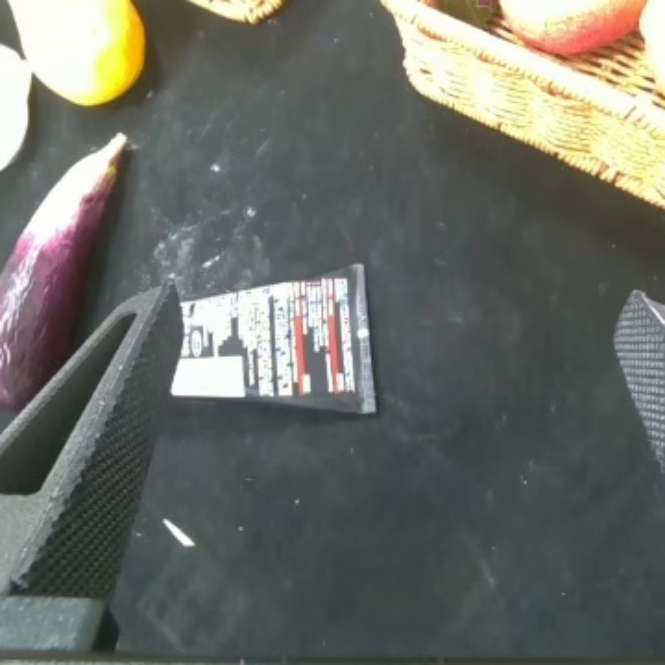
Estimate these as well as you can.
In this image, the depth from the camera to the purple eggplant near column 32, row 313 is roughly 33.0 cm.
